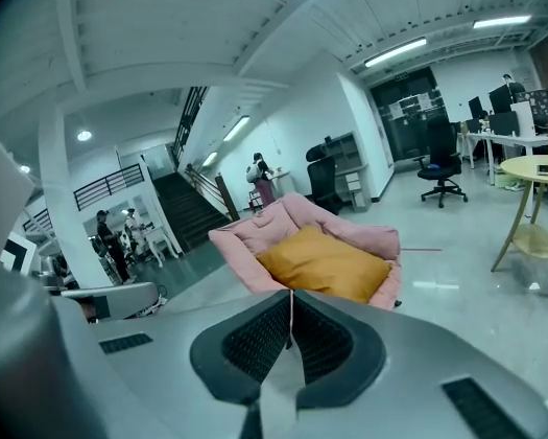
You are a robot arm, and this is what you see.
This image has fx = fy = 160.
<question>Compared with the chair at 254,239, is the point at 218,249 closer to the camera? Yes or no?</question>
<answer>Yes</answer>
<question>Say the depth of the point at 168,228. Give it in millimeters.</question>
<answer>~2894mm</answer>
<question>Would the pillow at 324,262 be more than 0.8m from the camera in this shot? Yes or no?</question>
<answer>No</answer>
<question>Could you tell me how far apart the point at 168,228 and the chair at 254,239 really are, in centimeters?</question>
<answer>~288.8cm</answer>
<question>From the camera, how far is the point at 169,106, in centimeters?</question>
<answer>~492.4cm</answer>
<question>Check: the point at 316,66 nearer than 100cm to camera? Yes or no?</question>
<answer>No</answer>
